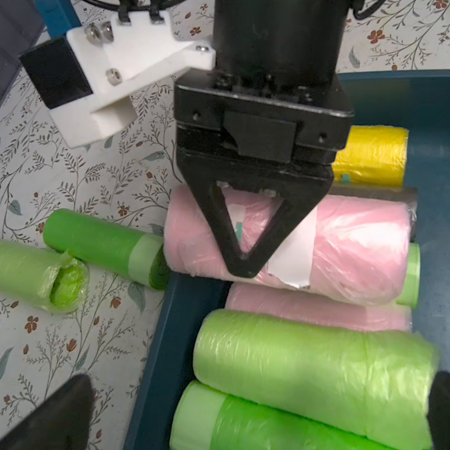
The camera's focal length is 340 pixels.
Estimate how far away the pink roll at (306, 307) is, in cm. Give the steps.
Actual size ≈ 12.7 cm
Edge pixels: (227, 297), (411, 321)
Size in the image = sqrt((411 - 227)^2 + (321 - 297)^2) = 186 px
Distance from the camera = focal length * actual size / size in the image = 340 * 12.7 / 186 = 23.2 cm
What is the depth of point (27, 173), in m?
0.46
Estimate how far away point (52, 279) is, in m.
0.31
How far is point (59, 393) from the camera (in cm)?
8.3
